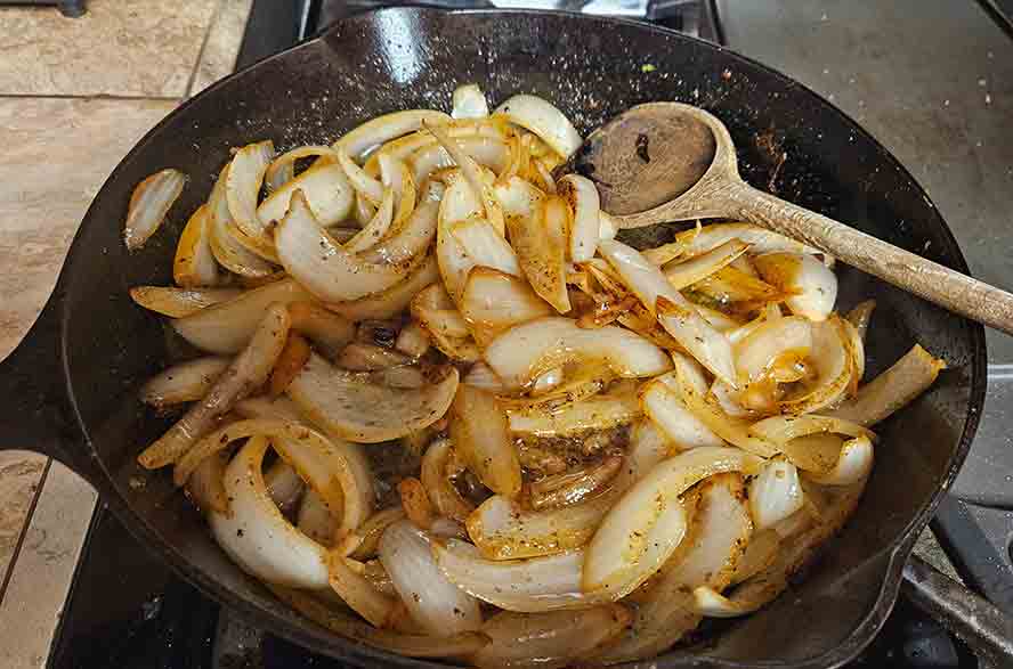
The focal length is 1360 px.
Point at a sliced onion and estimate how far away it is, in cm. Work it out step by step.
Location: (569, 347)
Opposite edges: (485, 351), (663, 351)
Size in the image = 663 − 485 = 178 px
Actual size ≈ 6.0 cm
Depth = focal length × actual size ÷ size in the image = 1360 × 6.0 ÷ 178 = 45.8 cm
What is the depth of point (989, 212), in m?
0.569
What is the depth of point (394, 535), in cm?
42.8
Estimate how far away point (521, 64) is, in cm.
54.0
